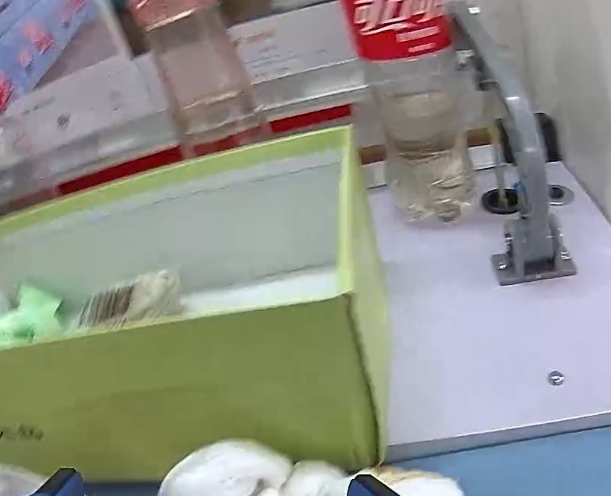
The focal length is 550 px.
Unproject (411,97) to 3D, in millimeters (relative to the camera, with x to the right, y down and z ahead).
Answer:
(65, -92, 325)

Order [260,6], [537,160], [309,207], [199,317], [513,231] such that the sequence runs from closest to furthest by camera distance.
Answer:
[199,317], [537,160], [513,231], [309,207], [260,6]

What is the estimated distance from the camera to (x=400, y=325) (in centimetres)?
29.4

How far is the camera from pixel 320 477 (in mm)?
190

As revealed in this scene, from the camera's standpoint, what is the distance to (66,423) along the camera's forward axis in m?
0.220

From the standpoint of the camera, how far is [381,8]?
0.293 meters

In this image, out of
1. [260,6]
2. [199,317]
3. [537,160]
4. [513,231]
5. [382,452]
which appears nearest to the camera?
[199,317]

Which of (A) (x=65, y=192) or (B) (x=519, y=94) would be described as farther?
(A) (x=65, y=192)

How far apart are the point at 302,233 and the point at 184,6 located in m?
0.158

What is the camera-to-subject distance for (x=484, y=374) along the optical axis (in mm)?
251

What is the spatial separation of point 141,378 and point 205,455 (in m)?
0.038

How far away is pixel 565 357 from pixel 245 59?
338mm

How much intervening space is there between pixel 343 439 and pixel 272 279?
158mm

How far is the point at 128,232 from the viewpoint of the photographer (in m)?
0.347

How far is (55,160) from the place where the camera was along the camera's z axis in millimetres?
422

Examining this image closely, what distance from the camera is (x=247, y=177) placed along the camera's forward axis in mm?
325

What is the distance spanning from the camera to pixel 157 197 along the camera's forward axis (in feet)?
1.102

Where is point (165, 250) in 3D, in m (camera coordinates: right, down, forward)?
(-0.089, 0.001, 0.350)

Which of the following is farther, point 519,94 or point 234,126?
point 234,126

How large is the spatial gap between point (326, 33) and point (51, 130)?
0.257 meters

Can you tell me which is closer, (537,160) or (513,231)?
(537,160)

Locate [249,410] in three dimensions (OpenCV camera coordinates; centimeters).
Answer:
(-2.1, 6.1, 20.3)

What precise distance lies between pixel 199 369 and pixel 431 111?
220 mm
